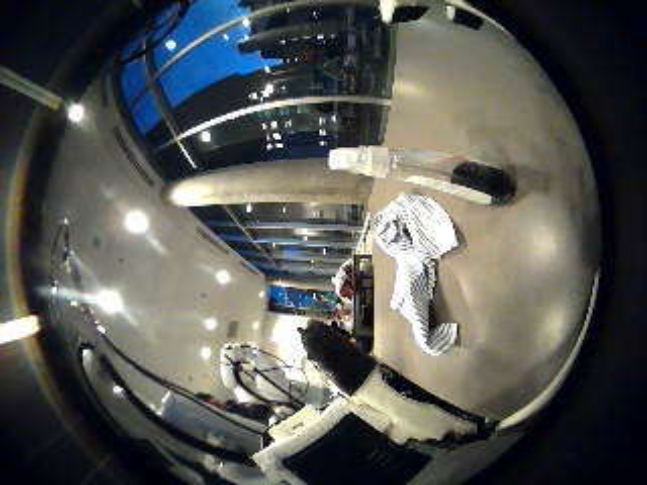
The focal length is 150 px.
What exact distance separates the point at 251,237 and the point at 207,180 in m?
2.449

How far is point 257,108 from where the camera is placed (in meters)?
1.382

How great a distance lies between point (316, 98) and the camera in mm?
1328

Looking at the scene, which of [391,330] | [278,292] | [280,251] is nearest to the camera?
[391,330]

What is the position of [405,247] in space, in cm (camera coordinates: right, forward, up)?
(21.0, 36.4, -2.2)

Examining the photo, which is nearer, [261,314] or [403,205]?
[403,205]

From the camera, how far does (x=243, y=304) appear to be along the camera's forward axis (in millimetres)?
4884

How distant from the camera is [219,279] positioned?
3.858 meters

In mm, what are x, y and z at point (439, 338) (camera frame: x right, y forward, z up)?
(204, 194, -175)

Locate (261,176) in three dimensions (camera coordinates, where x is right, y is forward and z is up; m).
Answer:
(-0.784, 1.811, 0.796)

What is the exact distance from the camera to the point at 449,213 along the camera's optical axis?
0.820 feet

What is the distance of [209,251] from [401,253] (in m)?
4.541

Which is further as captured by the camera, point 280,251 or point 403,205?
point 280,251

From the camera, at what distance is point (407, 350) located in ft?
1.086

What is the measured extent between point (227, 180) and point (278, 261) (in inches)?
175.86

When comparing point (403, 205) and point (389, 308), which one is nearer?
point (403, 205)

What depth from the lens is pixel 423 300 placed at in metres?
0.276

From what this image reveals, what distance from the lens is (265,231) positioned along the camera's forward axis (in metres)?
4.202

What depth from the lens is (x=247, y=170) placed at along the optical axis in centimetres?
183.2

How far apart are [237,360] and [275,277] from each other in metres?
6.446

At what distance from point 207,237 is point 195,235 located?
41.3 centimetres

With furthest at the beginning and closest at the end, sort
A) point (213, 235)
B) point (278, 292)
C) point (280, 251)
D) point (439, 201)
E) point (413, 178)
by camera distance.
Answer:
1. point (278, 292)
2. point (280, 251)
3. point (213, 235)
4. point (439, 201)
5. point (413, 178)

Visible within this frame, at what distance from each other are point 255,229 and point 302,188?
9.429 ft
